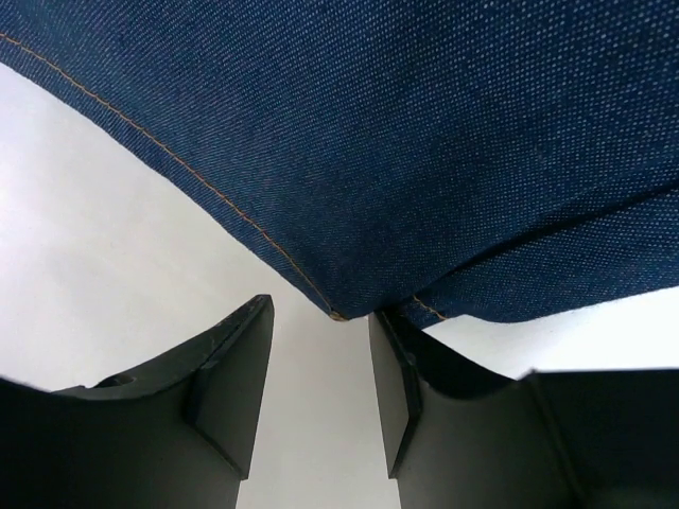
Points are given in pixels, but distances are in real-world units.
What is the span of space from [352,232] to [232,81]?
51 millimetres

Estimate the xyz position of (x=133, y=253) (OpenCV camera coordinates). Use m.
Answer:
(-0.089, -0.001, 0.186)

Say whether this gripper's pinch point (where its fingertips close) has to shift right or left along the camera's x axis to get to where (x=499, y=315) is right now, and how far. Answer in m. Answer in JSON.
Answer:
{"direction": "right", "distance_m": 0.051}

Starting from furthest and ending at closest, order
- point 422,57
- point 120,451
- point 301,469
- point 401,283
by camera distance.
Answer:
point 301,469 → point 401,283 → point 422,57 → point 120,451

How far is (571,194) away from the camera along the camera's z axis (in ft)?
0.28

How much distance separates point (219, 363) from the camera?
0.09m

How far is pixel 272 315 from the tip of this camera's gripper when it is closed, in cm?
1.9

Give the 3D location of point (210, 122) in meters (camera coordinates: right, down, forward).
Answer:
(-0.034, -0.038, 0.115)

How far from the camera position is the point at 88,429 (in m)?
0.05

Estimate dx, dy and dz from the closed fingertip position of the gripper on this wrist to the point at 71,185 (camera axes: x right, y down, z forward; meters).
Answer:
(-0.112, -0.049, 0.035)

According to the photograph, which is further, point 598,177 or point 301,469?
point 301,469

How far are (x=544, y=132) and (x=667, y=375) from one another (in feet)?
0.19

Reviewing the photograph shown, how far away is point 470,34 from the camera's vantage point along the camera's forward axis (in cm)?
7.3

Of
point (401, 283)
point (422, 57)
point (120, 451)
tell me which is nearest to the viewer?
point (120, 451)

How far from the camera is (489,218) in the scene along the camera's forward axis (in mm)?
94

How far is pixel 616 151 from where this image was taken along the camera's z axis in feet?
0.25

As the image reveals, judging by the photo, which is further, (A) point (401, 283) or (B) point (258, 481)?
(B) point (258, 481)

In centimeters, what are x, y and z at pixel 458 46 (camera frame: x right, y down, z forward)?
(2.4, -3.9, 7.5)

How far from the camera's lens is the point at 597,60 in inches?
2.68

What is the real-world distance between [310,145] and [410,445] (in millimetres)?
74

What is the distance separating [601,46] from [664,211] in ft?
0.11

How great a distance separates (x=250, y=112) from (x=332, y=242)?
44 mm

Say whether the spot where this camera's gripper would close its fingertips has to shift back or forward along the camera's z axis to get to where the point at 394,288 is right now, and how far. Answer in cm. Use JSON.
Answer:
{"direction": "back", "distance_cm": 2.7}

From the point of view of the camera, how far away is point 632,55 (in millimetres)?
66

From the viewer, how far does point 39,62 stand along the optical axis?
5.16 inches

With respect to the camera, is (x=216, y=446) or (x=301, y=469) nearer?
(x=216, y=446)
